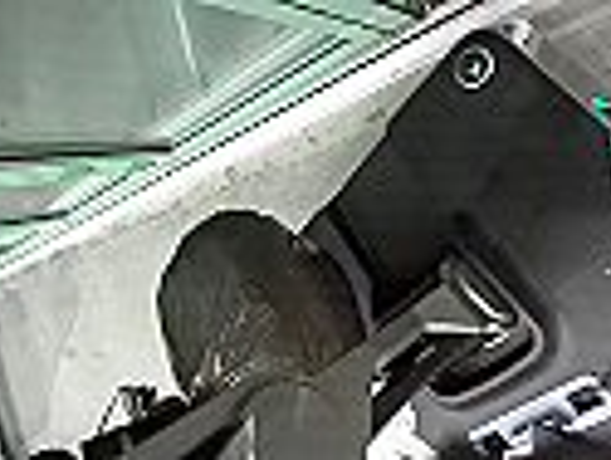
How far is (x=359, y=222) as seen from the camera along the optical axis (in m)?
0.798

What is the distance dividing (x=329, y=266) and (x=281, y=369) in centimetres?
16.9

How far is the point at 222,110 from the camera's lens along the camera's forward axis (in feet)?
4.389

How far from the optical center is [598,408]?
0.544m

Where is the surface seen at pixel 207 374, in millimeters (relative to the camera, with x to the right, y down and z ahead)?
(-114, 171, 528)

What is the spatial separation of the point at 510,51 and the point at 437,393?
510 millimetres

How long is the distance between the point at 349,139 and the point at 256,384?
1011mm

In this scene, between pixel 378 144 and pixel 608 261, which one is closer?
pixel 608 261

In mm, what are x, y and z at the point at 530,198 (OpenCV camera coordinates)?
(308, -44, 587)

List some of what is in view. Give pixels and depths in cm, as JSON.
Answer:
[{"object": "trash bag", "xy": [246, 296], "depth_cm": 54.3}]

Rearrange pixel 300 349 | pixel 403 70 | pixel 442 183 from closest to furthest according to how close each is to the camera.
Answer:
pixel 300 349
pixel 442 183
pixel 403 70

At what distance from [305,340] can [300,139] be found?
92.7 cm

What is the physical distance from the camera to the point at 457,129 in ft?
2.161

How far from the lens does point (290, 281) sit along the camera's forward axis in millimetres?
560

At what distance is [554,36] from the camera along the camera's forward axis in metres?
0.785

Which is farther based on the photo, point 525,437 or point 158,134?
point 158,134

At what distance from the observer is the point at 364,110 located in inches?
46.55

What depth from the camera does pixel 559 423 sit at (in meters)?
0.578
